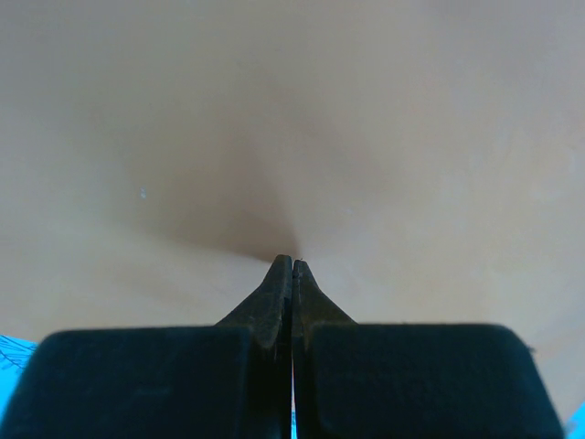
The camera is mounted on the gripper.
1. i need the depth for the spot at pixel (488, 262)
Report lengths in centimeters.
Around 20.6cm.
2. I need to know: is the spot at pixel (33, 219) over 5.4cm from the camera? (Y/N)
Y
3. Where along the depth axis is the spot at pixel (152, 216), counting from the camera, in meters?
Its depth is about 0.137m.
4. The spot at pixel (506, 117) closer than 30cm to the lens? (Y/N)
Y
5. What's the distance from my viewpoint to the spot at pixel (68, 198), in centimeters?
It's roughly 12.5cm from the lens.
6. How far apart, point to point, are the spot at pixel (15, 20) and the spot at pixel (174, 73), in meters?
Somewhere around 0.044m.
